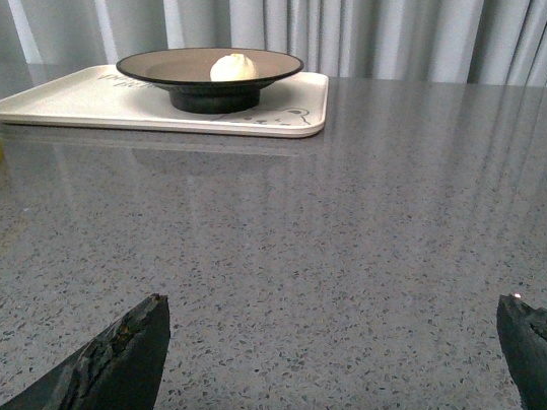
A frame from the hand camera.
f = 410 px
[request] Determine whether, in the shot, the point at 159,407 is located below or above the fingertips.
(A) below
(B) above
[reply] A
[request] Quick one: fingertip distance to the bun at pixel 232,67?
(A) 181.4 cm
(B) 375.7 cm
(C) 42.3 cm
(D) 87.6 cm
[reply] C
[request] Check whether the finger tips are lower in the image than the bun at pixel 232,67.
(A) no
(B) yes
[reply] B
